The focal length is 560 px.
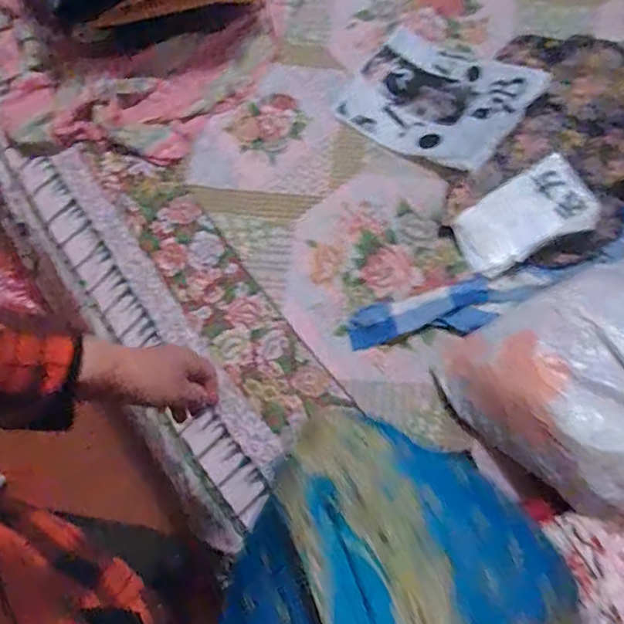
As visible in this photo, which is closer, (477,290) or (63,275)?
(477,290)

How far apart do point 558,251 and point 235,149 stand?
1.942 ft

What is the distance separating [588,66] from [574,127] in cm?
11.3

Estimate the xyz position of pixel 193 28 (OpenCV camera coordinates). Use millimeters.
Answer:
(-225, -537, 1060)

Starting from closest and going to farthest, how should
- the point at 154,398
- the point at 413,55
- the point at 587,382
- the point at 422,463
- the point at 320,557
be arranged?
1. the point at 320,557
2. the point at 422,463
3. the point at 154,398
4. the point at 587,382
5. the point at 413,55

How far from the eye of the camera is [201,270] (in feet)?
3.112

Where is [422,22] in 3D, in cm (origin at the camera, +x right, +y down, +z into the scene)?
(22.3, -58.9, 113.5)

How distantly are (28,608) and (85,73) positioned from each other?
1.011 m

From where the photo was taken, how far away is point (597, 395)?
69.3 centimetres

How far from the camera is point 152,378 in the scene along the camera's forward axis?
0.489m

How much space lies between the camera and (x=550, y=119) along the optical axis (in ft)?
3.393

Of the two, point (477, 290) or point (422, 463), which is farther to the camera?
point (477, 290)

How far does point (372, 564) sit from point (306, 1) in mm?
1106

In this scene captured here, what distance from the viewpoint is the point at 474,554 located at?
0.370 metres

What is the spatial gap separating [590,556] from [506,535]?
383 millimetres

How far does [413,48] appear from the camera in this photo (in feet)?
3.588

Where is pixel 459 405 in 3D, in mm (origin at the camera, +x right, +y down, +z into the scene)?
(221, 139, 835)

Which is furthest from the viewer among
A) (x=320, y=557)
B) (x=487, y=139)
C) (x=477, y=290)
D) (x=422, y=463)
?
(x=487, y=139)

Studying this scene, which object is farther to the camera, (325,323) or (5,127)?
(5,127)

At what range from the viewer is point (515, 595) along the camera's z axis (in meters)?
0.360

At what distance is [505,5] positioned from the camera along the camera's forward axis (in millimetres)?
1151

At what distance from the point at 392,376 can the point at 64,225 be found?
2.068 feet

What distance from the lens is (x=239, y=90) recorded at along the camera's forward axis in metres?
1.051
